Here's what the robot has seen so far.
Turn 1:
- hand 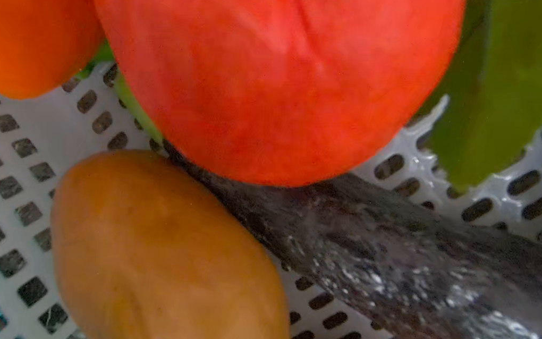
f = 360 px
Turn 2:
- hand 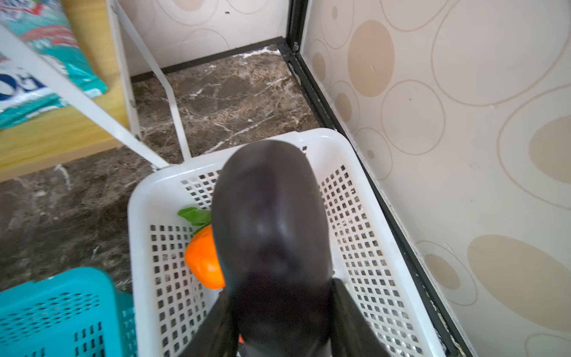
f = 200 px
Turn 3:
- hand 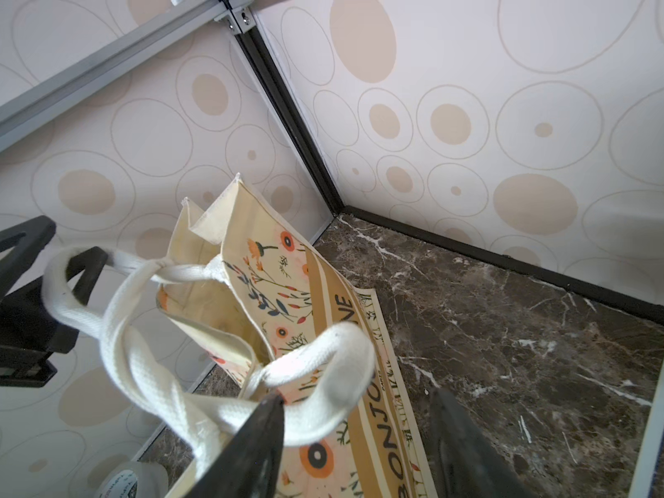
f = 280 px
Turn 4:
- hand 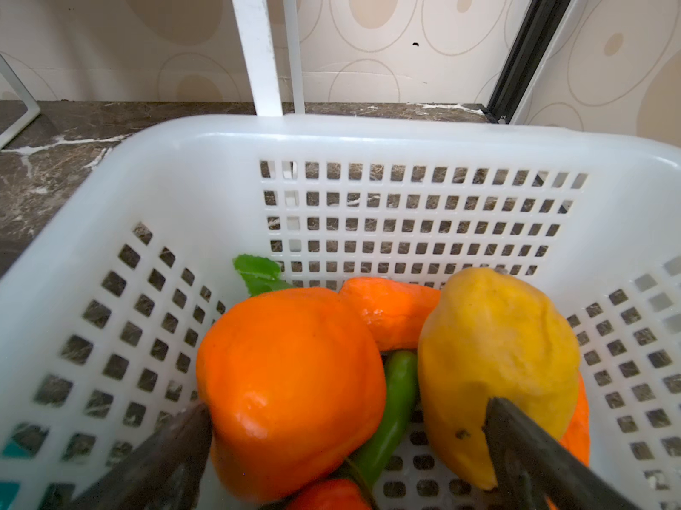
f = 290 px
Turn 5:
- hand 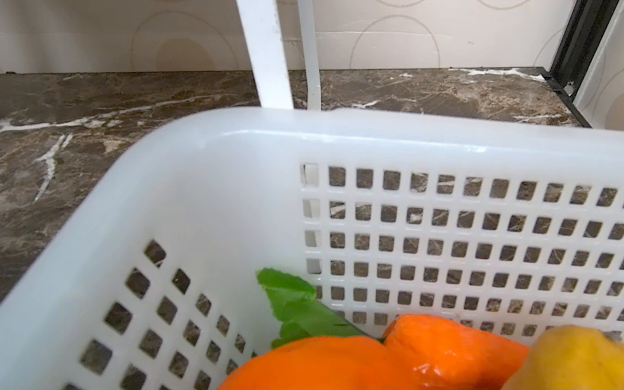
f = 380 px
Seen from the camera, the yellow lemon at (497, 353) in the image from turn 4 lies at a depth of 0.096 m.
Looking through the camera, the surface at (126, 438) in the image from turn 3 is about 0.554 m away.
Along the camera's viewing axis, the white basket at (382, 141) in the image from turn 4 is 0.126 m out.
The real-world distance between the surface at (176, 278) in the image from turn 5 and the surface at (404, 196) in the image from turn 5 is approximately 0.085 m.
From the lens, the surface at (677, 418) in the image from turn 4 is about 0.128 m away.
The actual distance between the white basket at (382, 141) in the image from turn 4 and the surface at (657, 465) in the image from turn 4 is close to 0.197 m.
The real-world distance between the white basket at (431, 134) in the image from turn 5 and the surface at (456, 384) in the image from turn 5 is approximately 0.091 m.
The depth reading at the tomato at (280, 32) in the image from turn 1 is 0.056 m.
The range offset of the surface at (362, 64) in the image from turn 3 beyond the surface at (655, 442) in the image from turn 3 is 0.133 m.
